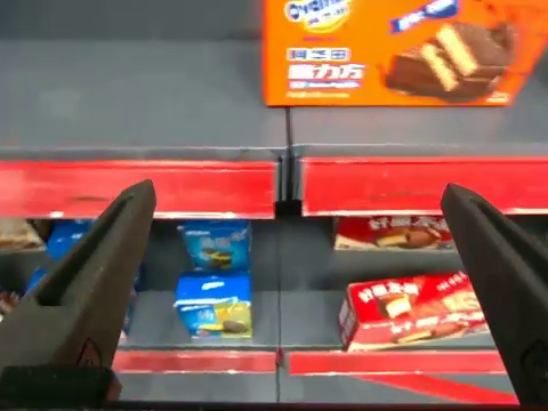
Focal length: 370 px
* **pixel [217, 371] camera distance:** 0.59m
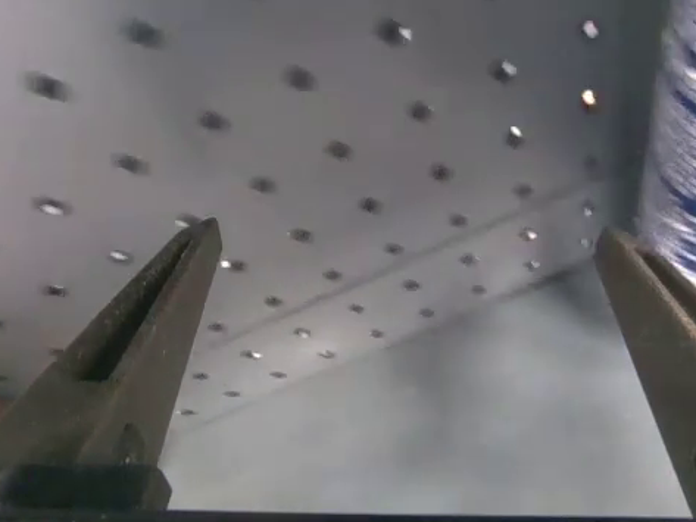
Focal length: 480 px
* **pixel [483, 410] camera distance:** 0.19m
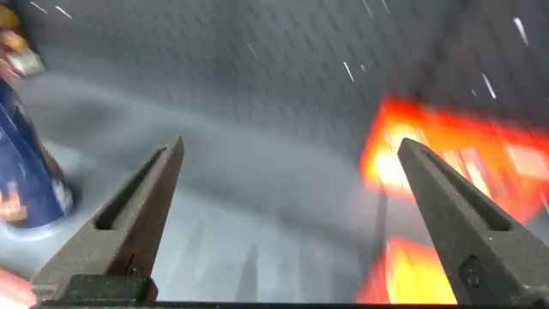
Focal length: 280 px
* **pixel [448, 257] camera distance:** 0.09m
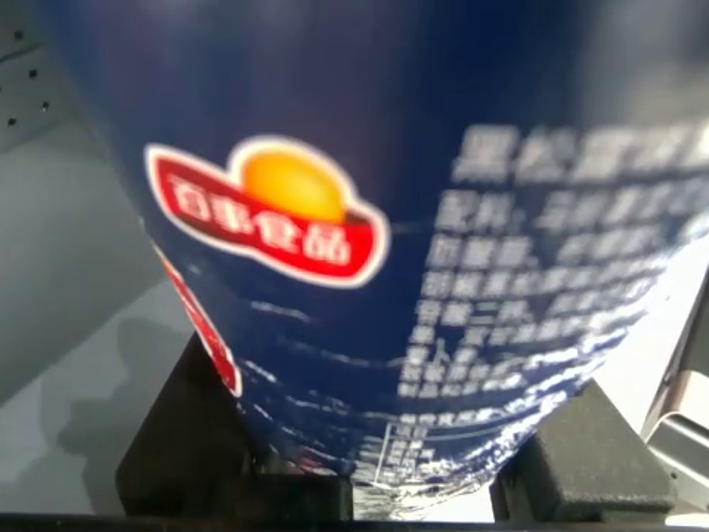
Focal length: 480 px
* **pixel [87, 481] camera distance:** 0.20m
